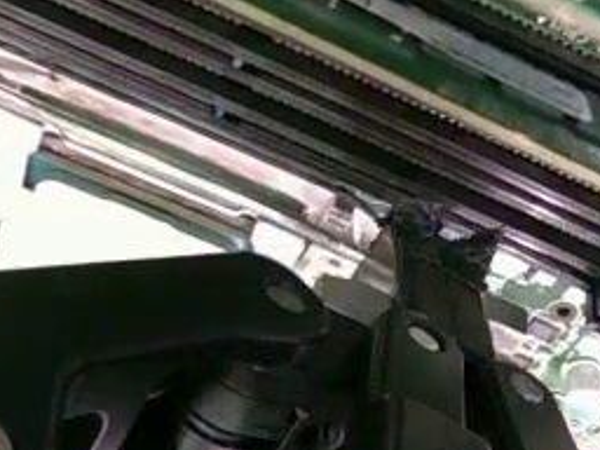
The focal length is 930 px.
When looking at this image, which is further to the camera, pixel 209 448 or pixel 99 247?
pixel 99 247

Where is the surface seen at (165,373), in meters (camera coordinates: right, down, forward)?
(-0.014, 0.016, 0.097)

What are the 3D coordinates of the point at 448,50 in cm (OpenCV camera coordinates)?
(1.9, -2.2, 12.3)

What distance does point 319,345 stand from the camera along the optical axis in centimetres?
11.3

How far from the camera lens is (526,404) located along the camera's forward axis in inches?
4.56

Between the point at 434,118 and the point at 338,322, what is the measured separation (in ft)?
0.154

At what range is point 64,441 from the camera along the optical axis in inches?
3.73

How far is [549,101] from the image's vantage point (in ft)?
0.403

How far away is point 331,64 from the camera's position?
5.95 inches

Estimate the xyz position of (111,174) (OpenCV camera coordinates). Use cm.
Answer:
(-3.3, -0.9, 16.9)

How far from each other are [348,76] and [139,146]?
4.0cm

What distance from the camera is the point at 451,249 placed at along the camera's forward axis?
0.150 m

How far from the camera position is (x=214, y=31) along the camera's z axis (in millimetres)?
146

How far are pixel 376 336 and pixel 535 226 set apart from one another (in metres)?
0.055

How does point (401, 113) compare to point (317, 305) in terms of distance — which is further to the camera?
point (401, 113)

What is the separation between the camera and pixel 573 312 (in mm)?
174

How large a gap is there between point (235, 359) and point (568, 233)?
7.8 centimetres

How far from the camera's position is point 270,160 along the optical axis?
16.1 centimetres

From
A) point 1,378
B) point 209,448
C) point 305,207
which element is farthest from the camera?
point 305,207

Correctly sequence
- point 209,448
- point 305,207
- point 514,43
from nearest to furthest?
point 209,448, point 514,43, point 305,207

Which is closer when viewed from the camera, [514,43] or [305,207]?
[514,43]

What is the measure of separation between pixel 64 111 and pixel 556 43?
0.082 m
